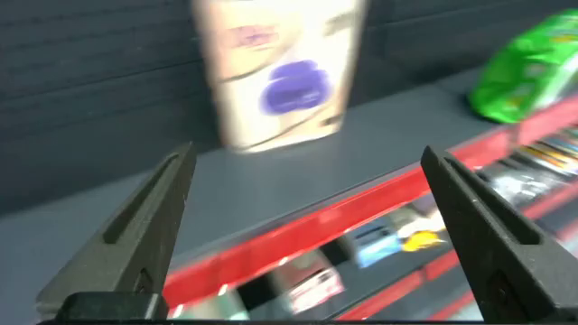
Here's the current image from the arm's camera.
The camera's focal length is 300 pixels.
Judge whether the spot at (523, 288) lies more than 4 centimeters away from the camera. Return a boolean.
true
How much distance separates the camera from the toilet roll pack near (280, 72) (centimetres)? Use a full sentence.
Relative to the camera, the toilet roll pack near (280, 72) sits at a depth of 30.7 centimeters.
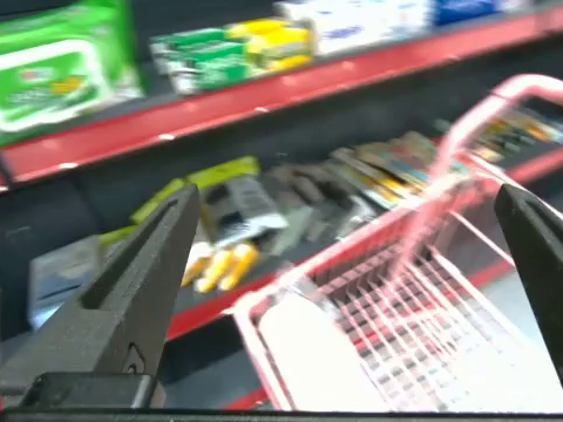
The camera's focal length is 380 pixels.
Judge whether the spot at (231, 224) lies more than 190 centimeters away from the camera. Return a boolean.
false
How much distance separates the camera from the spot at (140, 165) (centimetres)? Use a full sentence.
Relative to the camera, the spot at (140, 165) sits at a depth of 84.0 centimeters.
